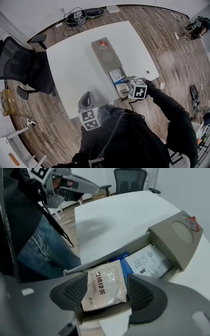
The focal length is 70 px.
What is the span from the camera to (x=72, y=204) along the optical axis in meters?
1.813

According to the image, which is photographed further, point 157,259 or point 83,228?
point 83,228

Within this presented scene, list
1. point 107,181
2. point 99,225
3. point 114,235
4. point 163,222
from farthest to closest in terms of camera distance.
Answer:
point 107,181, point 99,225, point 114,235, point 163,222

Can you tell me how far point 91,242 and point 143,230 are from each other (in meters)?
0.187

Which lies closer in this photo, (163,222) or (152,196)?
(163,222)

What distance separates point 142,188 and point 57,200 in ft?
3.952

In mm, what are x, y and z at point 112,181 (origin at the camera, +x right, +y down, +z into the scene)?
(236, -2284, 1436)

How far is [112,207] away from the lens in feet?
0.939

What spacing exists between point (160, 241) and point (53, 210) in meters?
2.839

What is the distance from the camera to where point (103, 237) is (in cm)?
21.8

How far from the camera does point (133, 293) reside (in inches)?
2.91

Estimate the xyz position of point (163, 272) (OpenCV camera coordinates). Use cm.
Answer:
(13.7, 5.5, 12.9)

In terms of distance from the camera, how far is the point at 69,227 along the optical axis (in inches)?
56.25

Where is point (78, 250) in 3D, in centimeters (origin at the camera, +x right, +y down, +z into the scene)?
(-48.9, -1.5, 116.1)

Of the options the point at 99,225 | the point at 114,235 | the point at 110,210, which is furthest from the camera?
the point at 110,210

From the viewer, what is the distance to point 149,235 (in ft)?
0.470

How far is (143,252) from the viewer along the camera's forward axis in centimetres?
15.9

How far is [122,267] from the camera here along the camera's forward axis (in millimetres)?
154

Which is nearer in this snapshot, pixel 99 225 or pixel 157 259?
pixel 157 259

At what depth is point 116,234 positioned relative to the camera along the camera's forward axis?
0.216m

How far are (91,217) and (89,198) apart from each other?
92.93 inches

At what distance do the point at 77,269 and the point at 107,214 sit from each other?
25.0cm

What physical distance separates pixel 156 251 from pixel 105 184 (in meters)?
2.580
